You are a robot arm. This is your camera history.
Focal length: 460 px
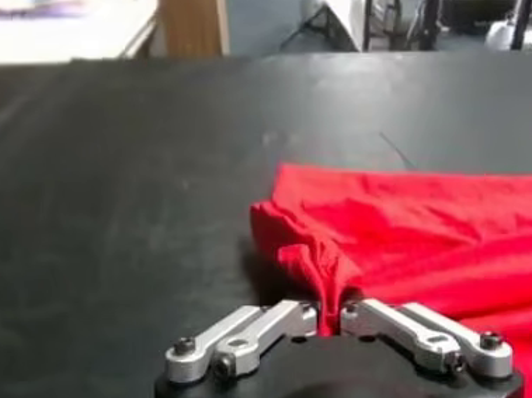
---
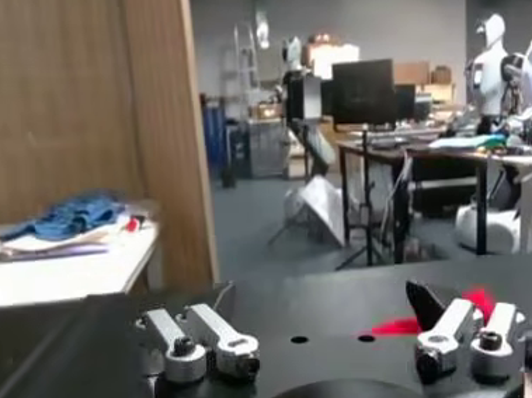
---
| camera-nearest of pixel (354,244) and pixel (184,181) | pixel (184,181) |
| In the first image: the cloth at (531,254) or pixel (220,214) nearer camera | cloth at (531,254) |
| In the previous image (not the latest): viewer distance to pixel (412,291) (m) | 0.234 |
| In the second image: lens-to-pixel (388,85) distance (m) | 2.220 |
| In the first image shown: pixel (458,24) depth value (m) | 3.620 |
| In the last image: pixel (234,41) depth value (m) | 6.762 |
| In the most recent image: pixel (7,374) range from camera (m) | 0.507 |
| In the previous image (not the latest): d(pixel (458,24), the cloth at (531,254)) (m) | 3.971 |
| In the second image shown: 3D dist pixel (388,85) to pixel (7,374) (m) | 2.059 |
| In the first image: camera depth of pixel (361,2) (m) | 3.166 |
